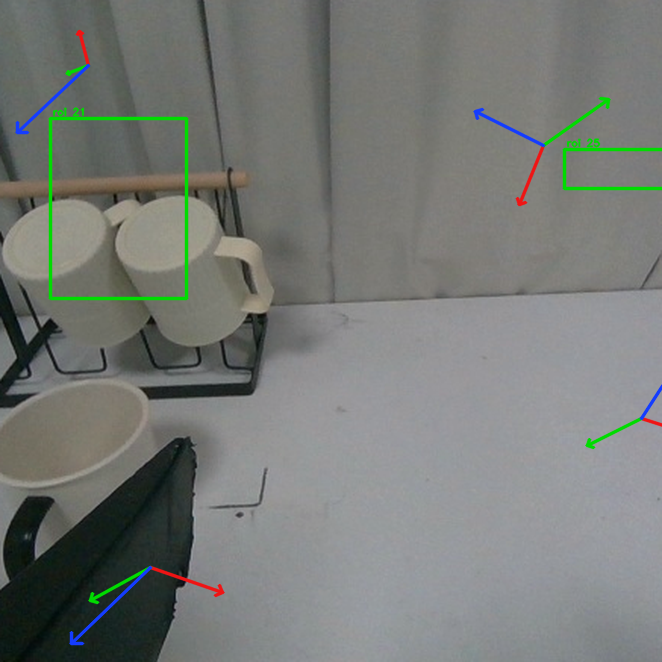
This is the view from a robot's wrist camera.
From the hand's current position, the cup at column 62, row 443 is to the left.
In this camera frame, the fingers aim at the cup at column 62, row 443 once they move down.
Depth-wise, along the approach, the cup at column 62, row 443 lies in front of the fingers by 0.229 m.
